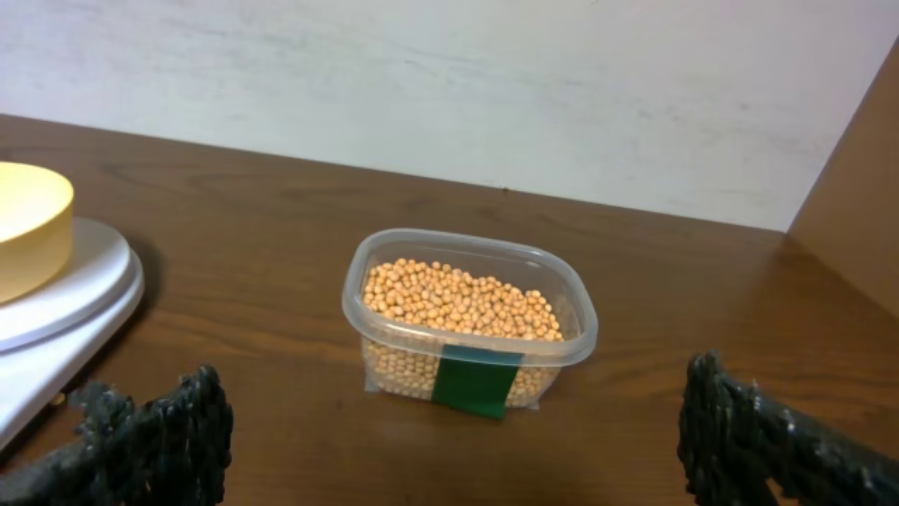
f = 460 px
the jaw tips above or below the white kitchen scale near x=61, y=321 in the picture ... below
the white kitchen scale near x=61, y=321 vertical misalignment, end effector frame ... 75 mm down
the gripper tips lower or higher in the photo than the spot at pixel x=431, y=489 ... higher
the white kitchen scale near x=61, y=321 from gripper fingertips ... 280 mm
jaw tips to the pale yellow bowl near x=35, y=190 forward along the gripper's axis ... 211 mm
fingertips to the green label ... 177 mm
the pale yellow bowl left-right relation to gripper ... left
